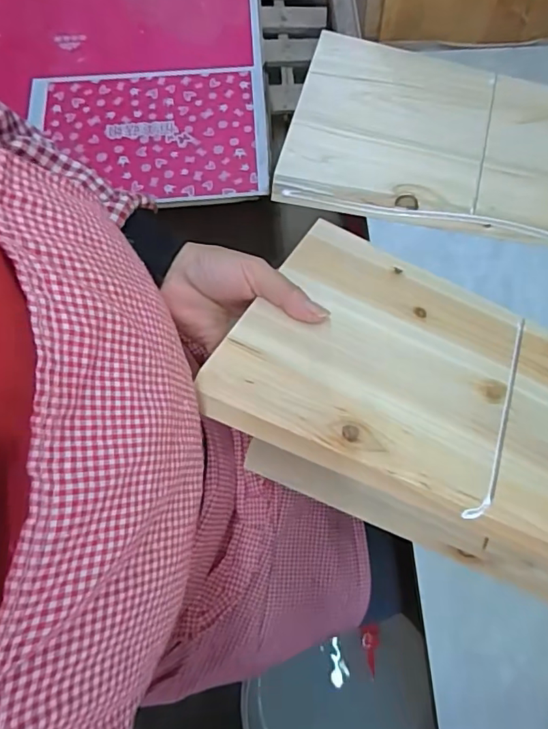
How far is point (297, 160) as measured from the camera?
49.5cm

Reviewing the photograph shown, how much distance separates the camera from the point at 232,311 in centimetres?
39.1

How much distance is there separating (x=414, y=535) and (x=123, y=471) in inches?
10.42

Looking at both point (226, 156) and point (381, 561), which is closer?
point (381, 561)

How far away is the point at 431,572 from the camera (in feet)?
1.299

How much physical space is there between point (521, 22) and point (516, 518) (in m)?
0.553

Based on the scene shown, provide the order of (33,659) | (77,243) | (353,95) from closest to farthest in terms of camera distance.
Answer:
(33,659) < (77,243) < (353,95)

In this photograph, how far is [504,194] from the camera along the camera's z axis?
0.467 metres

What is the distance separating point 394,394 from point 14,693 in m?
0.249

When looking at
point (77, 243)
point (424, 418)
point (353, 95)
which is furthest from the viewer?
point (353, 95)

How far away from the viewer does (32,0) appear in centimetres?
103.5

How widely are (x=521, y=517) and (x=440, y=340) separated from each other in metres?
0.141

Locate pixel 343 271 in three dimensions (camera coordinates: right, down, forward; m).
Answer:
(0.063, -0.079, 0.406)

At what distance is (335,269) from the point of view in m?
0.407

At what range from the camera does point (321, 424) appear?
31.9 centimetres

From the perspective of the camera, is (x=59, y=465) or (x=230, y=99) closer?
(x=59, y=465)

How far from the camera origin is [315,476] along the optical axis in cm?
40.9

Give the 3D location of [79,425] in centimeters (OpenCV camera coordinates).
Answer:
(-7.4, 2.3, 20.8)

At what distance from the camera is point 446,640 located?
1.249 feet

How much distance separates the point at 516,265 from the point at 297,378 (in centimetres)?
27.9

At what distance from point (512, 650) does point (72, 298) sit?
39.7 cm

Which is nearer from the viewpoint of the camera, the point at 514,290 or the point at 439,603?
the point at 439,603

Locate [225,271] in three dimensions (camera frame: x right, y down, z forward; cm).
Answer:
(-3.1, -7.0, 36.8)
